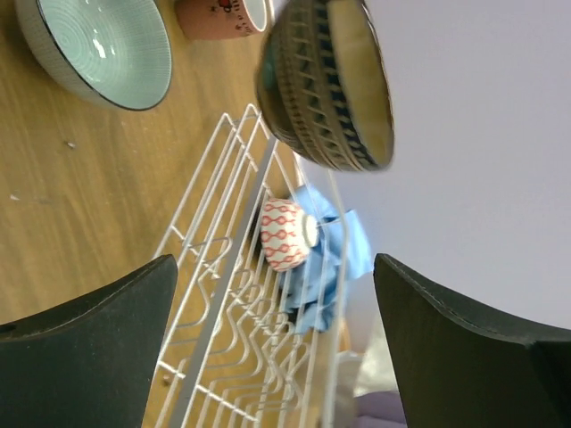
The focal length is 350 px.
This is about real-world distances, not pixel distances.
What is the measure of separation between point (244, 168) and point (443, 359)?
462 millimetres

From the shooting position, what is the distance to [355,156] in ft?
0.590

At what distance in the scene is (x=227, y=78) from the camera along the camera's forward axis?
1.631 ft

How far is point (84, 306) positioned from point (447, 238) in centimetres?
73.3

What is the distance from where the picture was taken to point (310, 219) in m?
0.535

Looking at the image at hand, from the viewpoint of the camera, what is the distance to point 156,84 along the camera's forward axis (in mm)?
280

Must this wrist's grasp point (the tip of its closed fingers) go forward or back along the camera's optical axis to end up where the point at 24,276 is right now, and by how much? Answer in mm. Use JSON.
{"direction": "forward", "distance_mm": 76}

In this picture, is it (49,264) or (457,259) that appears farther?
(457,259)

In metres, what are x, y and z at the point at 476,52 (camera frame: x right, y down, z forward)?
(0.336, -0.291, 0.615)

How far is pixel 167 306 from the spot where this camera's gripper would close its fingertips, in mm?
46

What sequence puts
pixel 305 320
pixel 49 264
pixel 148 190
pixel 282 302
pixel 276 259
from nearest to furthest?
pixel 49 264 → pixel 148 190 → pixel 276 259 → pixel 282 302 → pixel 305 320

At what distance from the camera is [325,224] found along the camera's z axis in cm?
65.4

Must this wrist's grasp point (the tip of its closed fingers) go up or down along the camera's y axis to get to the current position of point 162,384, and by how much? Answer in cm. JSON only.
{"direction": "down", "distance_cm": 14.1}

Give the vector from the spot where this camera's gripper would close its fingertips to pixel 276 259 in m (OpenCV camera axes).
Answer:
(-0.011, 0.043, 0.362)

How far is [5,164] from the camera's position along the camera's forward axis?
220mm

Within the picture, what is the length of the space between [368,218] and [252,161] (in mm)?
329

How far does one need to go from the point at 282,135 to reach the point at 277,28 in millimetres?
53

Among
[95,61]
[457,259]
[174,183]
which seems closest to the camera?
[95,61]

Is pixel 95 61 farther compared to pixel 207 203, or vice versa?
pixel 207 203

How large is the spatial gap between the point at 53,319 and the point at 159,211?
0.277m

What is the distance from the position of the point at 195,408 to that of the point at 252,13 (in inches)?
17.54

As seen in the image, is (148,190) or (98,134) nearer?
(98,134)

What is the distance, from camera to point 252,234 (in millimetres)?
525

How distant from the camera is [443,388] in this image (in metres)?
0.082

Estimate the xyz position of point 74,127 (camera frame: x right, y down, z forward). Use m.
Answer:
(-0.164, -0.068, 0.267)

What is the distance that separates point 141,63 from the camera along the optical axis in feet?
0.933

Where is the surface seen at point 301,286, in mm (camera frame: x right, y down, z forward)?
(22, 116, 577)
